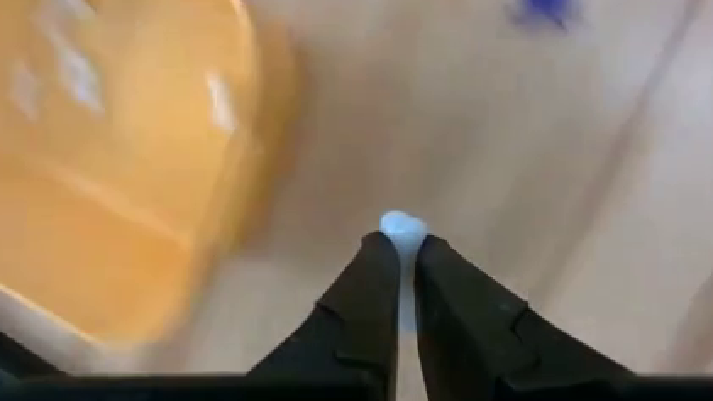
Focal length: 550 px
If you measured from the camera, would the surface at (642, 192) or the surface at (183, 75) be closer?
[A] the surface at (642, 192)
[B] the surface at (183, 75)
A
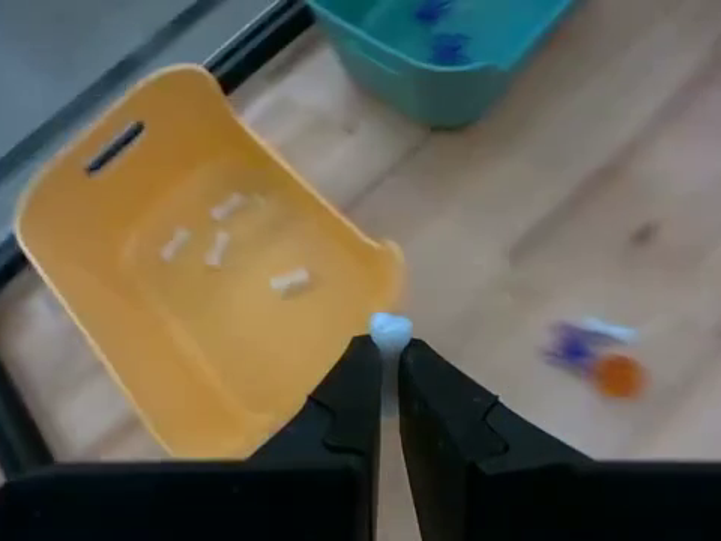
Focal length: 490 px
If you measured from the camera, would the surface at (36, 383) or the surface at (77, 107) be closer?
[A] the surface at (77, 107)
[B] the surface at (36, 383)
B
